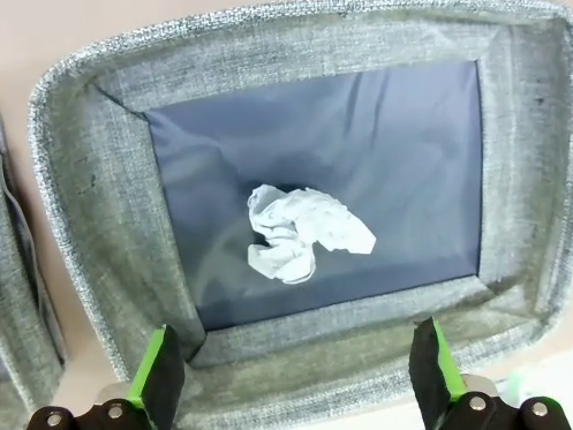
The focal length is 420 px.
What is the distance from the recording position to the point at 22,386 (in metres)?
0.199

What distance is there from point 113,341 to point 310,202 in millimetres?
129

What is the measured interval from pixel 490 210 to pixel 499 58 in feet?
0.351

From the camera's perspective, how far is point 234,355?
0.922ft

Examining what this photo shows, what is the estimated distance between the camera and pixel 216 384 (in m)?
0.263

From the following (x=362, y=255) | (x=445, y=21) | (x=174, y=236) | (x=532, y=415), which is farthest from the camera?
(x=362, y=255)

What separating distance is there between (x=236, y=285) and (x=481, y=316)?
0.569ft

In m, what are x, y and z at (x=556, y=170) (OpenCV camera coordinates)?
(0.173, -0.030, 0.229)

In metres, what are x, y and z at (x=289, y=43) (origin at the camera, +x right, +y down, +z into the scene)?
(0.002, -0.095, 0.220)

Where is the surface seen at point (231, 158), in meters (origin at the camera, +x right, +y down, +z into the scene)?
(-0.033, -0.034, 0.245)

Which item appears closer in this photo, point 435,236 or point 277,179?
point 277,179

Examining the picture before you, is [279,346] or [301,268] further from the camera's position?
[279,346]

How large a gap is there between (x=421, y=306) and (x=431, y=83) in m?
0.158

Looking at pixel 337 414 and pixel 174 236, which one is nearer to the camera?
pixel 337 414

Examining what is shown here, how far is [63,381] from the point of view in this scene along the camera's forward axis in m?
0.291

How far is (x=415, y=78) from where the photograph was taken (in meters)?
0.244

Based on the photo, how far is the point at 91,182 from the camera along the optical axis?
0.210 meters

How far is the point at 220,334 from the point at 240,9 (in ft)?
0.695

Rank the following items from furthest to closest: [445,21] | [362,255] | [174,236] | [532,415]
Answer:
[362,255] > [174,236] > [445,21] > [532,415]

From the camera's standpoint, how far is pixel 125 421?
0.091 metres

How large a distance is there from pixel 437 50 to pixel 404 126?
2.11 inches

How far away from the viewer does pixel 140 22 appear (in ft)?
0.716

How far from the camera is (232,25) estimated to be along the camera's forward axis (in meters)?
0.153
